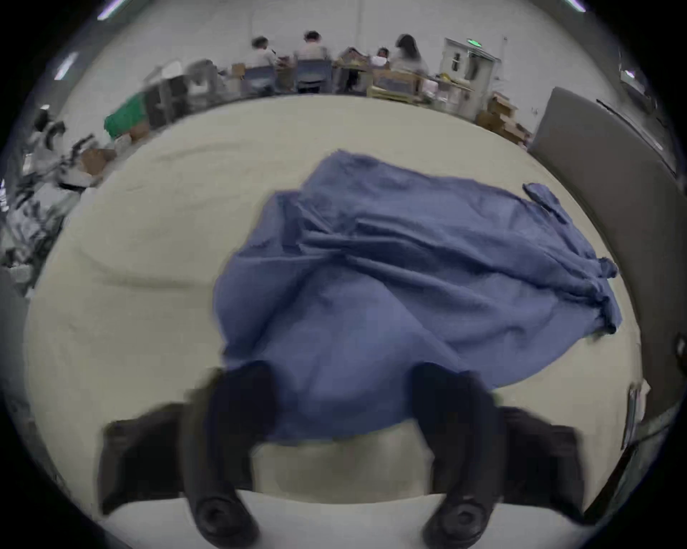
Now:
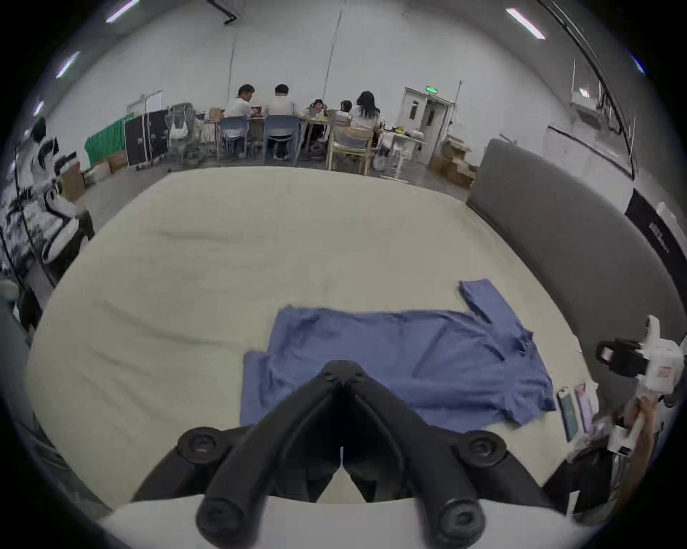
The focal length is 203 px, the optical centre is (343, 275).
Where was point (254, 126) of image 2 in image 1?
[283, 76]
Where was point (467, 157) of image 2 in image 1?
[515, 115]
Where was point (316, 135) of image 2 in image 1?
[351, 84]
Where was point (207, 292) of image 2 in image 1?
[183, 207]
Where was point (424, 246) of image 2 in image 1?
[510, 174]
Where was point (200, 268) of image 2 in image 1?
[187, 181]
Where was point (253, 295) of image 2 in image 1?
[255, 201]
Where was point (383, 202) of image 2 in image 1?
[446, 125]
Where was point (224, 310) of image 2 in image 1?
[200, 229]
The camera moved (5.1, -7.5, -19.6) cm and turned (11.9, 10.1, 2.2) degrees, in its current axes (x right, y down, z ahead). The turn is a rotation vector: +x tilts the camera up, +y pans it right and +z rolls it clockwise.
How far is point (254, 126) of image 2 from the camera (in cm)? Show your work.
In image 1: (283, 76)
Lens distortion: too large to triangulate
Depth: about 243.9 cm
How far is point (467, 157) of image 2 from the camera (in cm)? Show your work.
In image 1: (515, 115)
Lens distortion: too large to triangulate
Depth: about 515.8 cm
